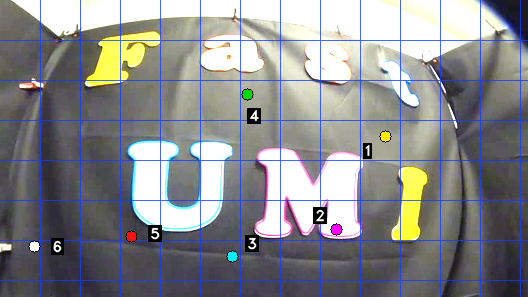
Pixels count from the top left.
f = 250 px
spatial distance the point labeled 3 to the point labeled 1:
77.1 centimetres.
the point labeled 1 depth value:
92.3 centimetres.
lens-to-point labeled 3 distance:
69.9 centimetres.
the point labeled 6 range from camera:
52.5 centimetres.
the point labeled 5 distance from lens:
66.2 centimetres.
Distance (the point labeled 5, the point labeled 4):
68.0 centimetres.
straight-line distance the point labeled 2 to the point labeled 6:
107.0 centimetres.
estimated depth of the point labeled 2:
77.7 centimetres.
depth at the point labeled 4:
88.2 centimetres.
